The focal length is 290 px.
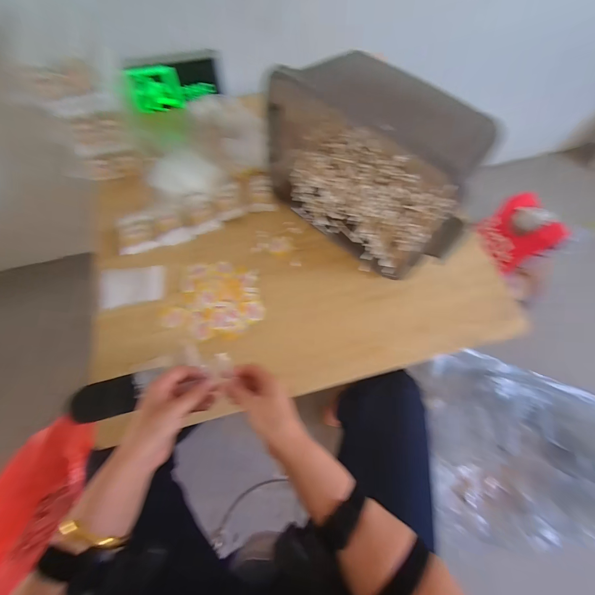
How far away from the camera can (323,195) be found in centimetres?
59.7

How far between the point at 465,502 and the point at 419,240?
2.267ft

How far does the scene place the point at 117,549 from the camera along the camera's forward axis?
0.295 meters

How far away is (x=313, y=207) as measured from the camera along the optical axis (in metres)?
0.604

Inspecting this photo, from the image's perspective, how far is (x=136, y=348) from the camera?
496 millimetres

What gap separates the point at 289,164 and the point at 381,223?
0.224 m

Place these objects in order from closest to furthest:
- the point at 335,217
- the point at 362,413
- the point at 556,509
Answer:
the point at 362,413, the point at 335,217, the point at 556,509

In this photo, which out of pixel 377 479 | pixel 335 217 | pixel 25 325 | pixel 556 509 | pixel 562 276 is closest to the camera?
pixel 377 479

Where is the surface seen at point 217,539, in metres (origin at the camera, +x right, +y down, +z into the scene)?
(-0.220, 0.668, 0.800)

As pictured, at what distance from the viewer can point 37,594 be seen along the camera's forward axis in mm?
249

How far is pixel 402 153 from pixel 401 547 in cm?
59.4

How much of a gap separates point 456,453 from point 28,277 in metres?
1.481

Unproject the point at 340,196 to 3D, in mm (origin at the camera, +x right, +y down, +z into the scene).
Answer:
(87, -205, 585)

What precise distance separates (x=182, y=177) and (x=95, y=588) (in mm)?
622

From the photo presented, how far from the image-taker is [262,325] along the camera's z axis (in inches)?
20.33

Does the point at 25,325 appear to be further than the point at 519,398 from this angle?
Yes

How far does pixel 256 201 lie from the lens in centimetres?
61.4

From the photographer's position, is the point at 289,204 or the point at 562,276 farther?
the point at 562,276

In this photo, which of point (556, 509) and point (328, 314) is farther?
point (556, 509)

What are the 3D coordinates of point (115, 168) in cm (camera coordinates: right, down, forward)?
(-38.1, -27.0, 60.7)

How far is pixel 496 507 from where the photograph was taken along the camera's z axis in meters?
0.736

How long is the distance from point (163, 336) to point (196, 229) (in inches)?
8.69

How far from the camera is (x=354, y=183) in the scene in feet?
1.875
